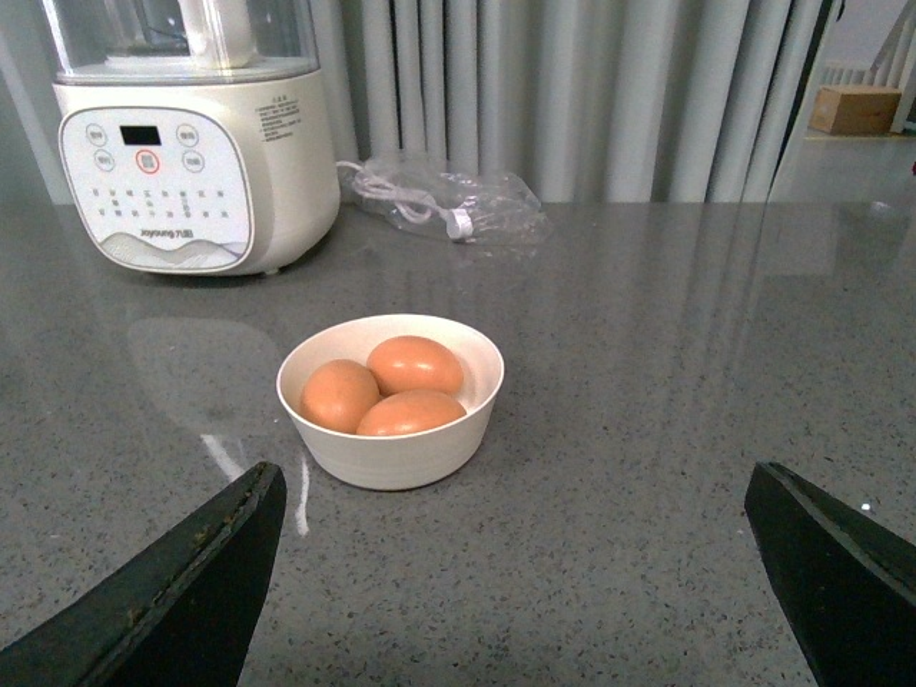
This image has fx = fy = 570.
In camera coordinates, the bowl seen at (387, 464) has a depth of 266mm.
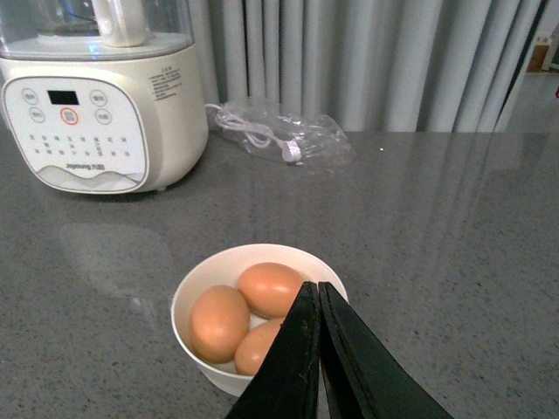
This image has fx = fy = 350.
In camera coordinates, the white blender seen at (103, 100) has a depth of 349mm.
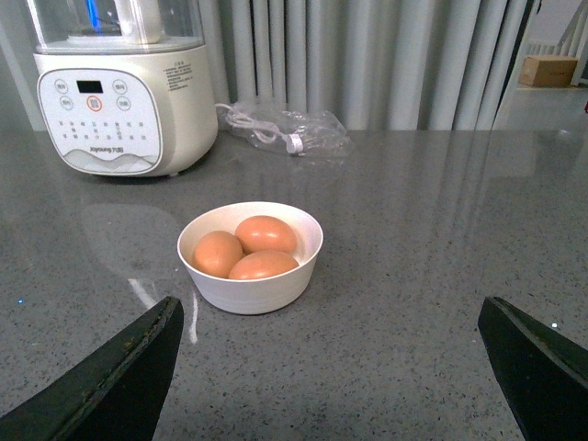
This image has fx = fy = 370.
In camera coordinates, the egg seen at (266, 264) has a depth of 273mm.
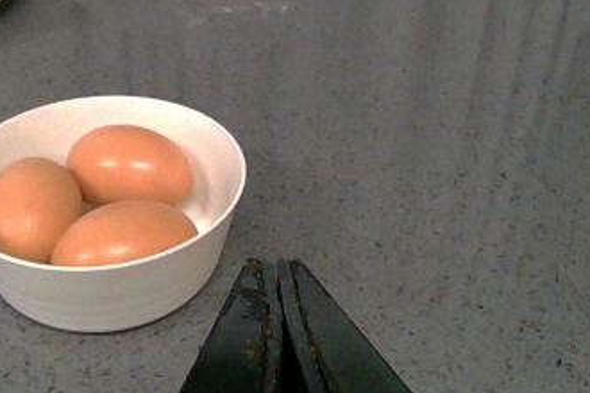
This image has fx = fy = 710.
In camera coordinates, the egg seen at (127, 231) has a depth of 257mm.
